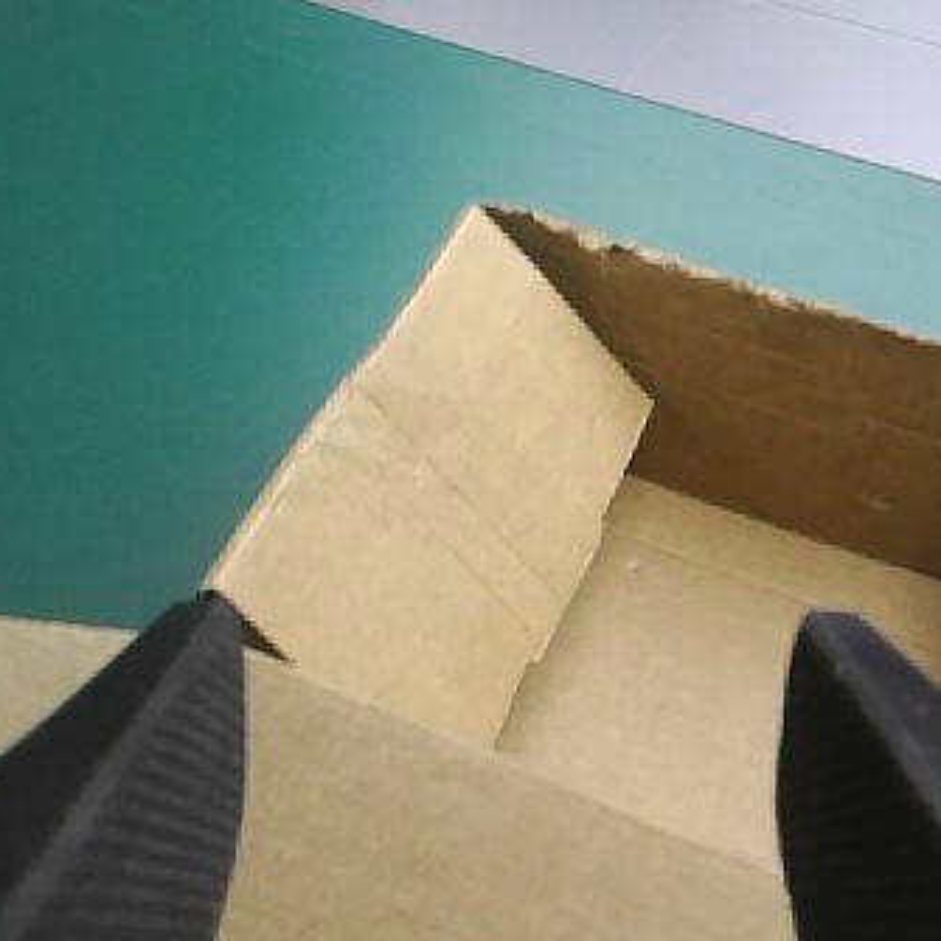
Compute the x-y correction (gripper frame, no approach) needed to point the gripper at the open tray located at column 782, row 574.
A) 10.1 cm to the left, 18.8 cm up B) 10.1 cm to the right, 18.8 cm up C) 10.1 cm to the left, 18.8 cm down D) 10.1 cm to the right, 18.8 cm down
D)
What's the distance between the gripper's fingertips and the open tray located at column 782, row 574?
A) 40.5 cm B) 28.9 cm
A)
